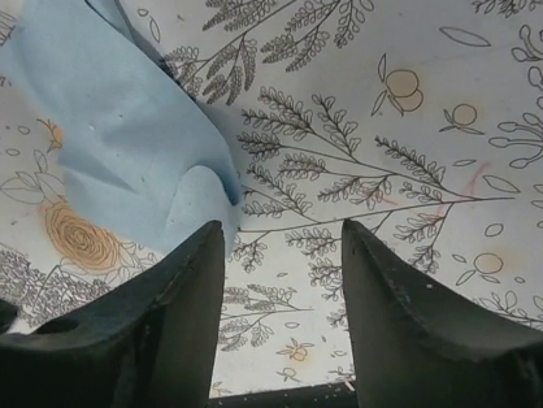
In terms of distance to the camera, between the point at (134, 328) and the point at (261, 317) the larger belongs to the point at (261, 317).
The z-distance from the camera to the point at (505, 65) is 0.136 m.
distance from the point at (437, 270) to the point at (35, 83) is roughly 0.167 m
